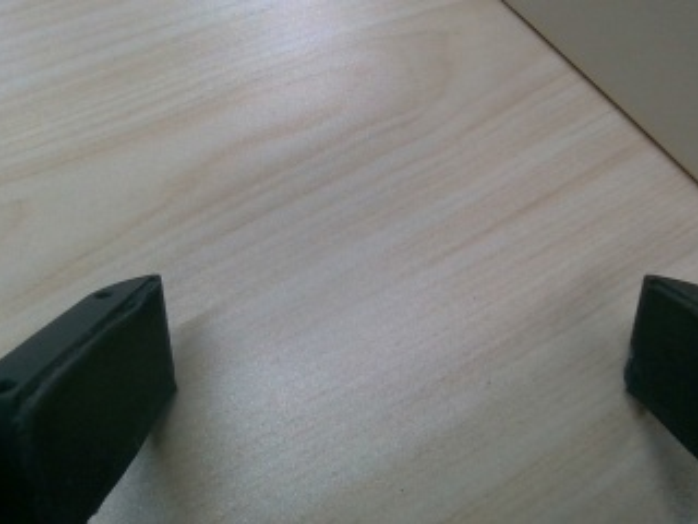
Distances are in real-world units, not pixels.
Query: How far from the spot at x=398, y=481 is the spot at x=234, y=243? Answer in a sentence.
Result: The actual distance between the spot at x=234, y=243 and the spot at x=398, y=481 is close to 3.0 inches.
Query: How far from the spot at x=620, y=365 is the spot at x=57, y=468? Answer in a sentence.
Result: The actual distance between the spot at x=57, y=468 and the spot at x=620, y=365 is close to 4.9 inches.
Query: The spot at x=243, y=22 is less than 10 inches from camera, true? True or false?
Result: True.
Query: Which one is farther, camera-wise: the spot at x=57, y=468 or the spot at x=398, y=481? Answer in a sentence.
Result: Between the spot at x=57, y=468 and the spot at x=398, y=481, the object deeper in the scene is the spot at x=398, y=481.
Query: hey which is further back, the spot at x=234, y=243 or the spot at x=339, y=483
Answer in a sentence.
Result: Ranking the spot at x=234, y=243 and the spot at x=339, y=483 by depth, the farther comes out as the spot at x=234, y=243.
Query: Which would the camera see as farther away: the spot at x=620, y=365 or the spot at x=217, y=73? Answer in a sentence.
Result: In this photo, of the spot at x=620, y=365 and the spot at x=217, y=73, the more distant one is the spot at x=217, y=73.
